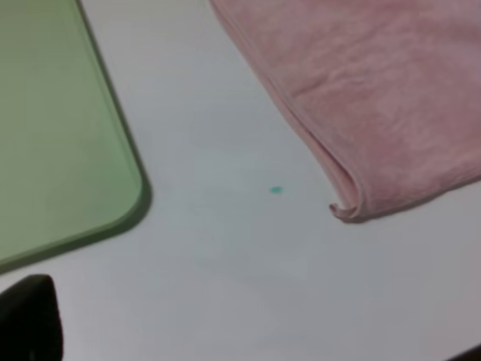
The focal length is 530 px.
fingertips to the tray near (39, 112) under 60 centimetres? yes
